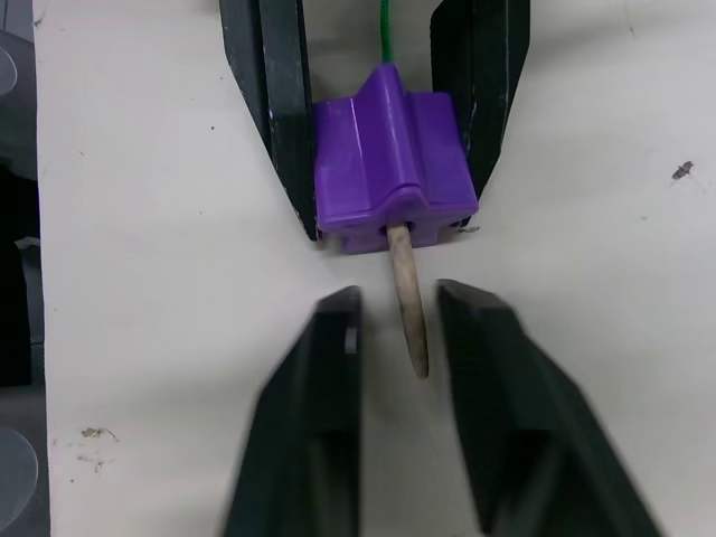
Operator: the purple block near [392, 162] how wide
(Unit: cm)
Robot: 3.2 cm
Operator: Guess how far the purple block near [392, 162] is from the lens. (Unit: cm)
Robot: 8.5 cm
